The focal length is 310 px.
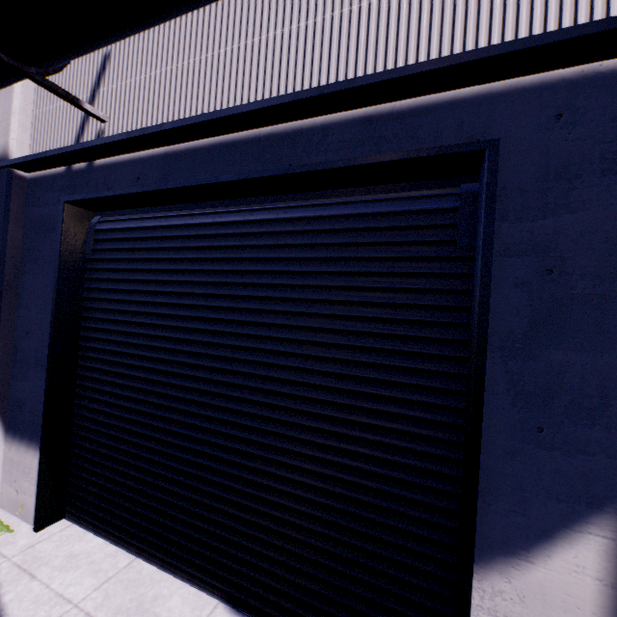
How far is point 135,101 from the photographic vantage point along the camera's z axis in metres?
3.71

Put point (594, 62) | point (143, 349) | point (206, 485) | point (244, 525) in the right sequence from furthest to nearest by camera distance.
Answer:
point (143, 349) > point (206, 485) > point (244, 525) > point (594, 62)

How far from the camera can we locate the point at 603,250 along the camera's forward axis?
196 centimetres

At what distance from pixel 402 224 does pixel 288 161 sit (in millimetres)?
1197

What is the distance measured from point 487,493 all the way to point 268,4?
4655mm

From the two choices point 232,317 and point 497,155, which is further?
point 232,317

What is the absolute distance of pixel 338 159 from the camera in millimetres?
2674

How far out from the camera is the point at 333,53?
2.74 m

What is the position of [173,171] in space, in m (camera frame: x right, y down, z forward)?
(-1.50, -1.53, 3.43)

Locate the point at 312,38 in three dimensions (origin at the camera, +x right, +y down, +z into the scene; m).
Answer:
(0.04, -2.47, 2.82)

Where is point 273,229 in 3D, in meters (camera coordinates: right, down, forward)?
(-0.37, -0.82, 3.23)

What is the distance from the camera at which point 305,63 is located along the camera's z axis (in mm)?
2842

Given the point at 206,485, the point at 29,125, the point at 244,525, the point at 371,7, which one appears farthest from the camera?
the point at 29,125

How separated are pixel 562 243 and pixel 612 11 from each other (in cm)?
152

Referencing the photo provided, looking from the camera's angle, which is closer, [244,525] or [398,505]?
[398,505]

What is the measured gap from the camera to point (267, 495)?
313 cm

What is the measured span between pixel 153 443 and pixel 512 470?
146 inches

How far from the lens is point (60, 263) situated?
13.5 feet

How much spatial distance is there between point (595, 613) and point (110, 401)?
16.2 feet

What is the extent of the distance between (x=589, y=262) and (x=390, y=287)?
1319 mm

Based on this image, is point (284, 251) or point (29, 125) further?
point (29, 125)

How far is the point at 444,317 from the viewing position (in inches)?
101

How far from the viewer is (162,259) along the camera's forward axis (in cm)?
383
